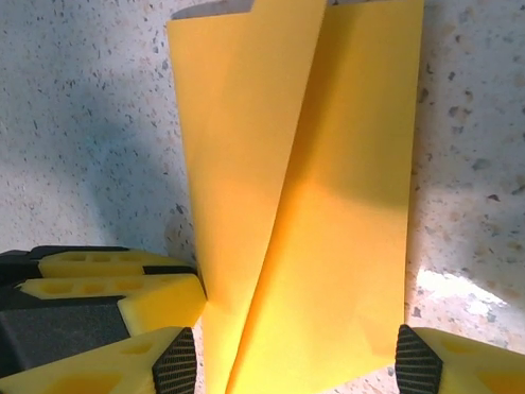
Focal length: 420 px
To aim at the paper at pixel (296, 87), must I shift up or down in what my camera sees?
up
Quick check: fingertips to the paper at pixel (296, 87), along the approach axis, how far, in m? Leave out the unit.
0.045
